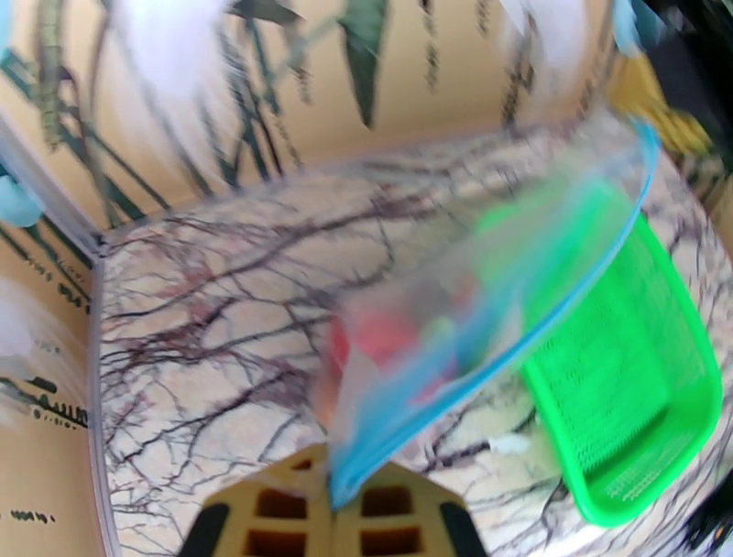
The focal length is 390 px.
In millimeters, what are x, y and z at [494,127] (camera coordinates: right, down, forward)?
(268, -256, 598)

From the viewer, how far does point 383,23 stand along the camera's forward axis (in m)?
0.413

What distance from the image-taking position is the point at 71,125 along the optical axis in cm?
39.0

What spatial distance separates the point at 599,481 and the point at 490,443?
15.5 centimetres

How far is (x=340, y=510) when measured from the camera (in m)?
0.061

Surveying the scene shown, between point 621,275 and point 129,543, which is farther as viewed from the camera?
point 621,275

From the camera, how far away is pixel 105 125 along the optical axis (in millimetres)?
417

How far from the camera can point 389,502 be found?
0.230 ft

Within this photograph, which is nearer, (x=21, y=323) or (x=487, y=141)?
(x=21, y=323)

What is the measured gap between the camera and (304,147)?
0.572 meters

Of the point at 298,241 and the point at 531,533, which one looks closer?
the point at 531,533

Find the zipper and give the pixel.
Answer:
(556, 311)

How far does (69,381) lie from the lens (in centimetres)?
40.3

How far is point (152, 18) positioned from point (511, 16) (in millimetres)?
487

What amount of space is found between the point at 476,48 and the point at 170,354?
2.020 feet

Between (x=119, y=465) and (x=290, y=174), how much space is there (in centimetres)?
50.5

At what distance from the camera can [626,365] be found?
37.1 cm

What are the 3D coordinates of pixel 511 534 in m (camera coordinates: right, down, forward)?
(0.188, 0.287, 0.311)
